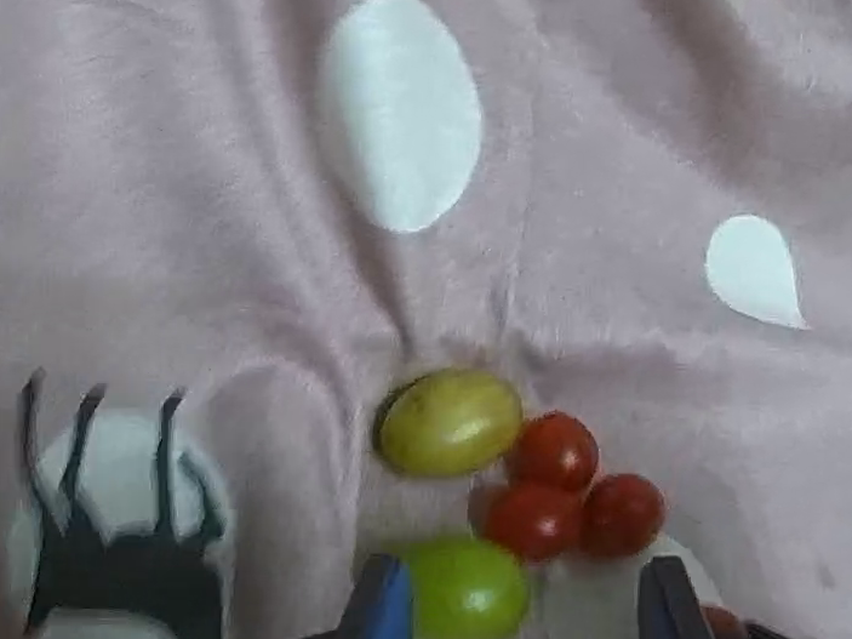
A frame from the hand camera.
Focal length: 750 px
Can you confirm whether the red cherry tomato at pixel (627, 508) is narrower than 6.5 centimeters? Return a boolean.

true

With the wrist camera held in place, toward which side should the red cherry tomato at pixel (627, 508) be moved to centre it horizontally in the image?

left

